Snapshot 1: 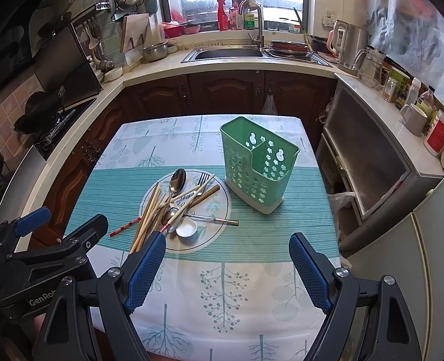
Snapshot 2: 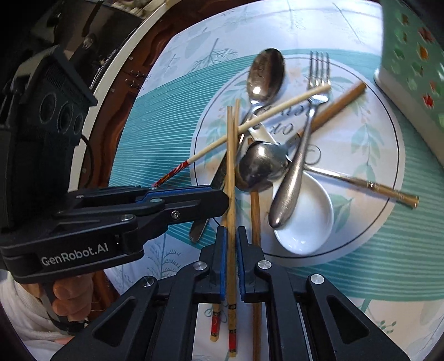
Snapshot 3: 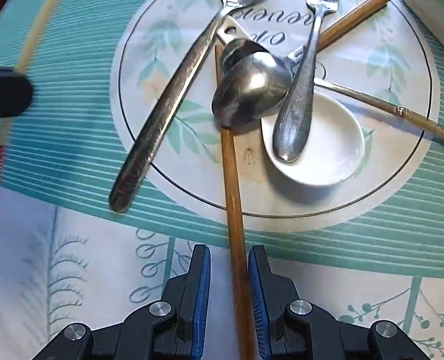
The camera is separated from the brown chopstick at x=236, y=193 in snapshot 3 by thirteen centimetres.
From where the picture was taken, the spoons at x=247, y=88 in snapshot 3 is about twelve centimetres away.
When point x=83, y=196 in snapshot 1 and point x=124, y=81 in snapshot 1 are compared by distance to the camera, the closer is point x=83, y=196 in snapshot 1.
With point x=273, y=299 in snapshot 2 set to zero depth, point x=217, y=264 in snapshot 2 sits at three centimetres.
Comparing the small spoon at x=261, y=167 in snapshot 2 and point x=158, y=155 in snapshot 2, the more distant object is point x=158, y=155 in snapshot 2.
